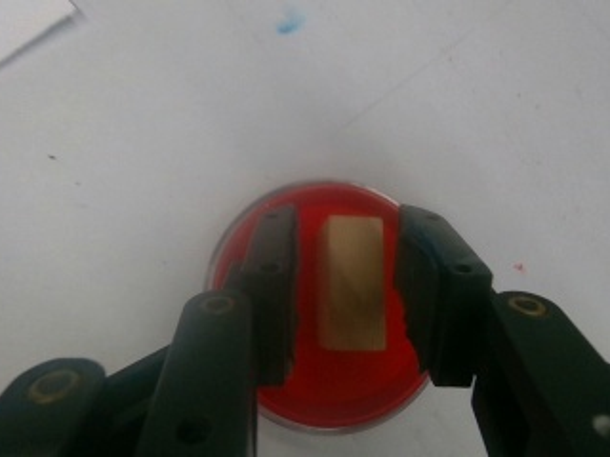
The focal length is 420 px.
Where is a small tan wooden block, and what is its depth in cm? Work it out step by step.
Position in the image: (349, 242)
Edges: (351, 218), (351, 349)
Span in pixels = 349 - 218 = 131 px
Actual span ≈ 3.1 cm
Distance = focal length · actual span / span in pixels = 420 · 3.1 / 131 = 9.9 cm
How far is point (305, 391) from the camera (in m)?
0.123
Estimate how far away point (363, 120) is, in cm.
15.9
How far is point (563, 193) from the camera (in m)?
0.167
